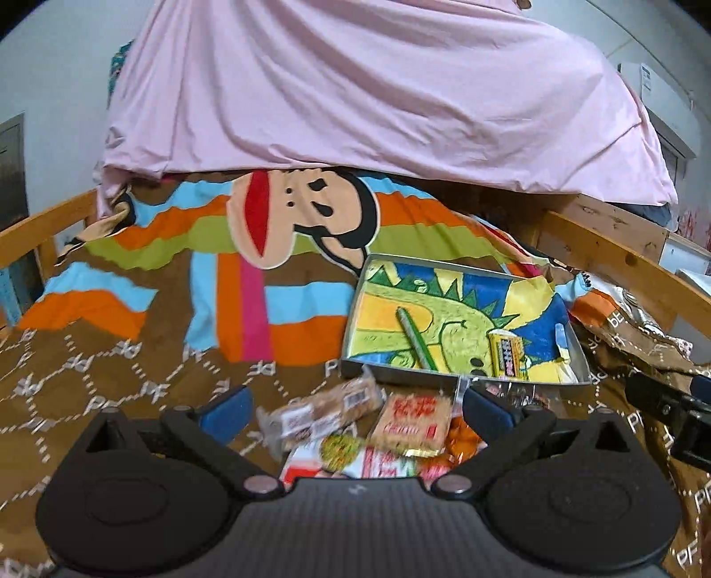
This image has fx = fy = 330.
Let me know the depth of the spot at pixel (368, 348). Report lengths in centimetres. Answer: 45.8 cm
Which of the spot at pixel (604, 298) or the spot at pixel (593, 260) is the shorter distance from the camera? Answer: The spot at pixel (604, 298)
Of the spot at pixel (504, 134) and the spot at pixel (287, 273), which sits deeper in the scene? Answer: The spot at pixel (504, 134)
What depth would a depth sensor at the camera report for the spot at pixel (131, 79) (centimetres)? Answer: 53.8 cm
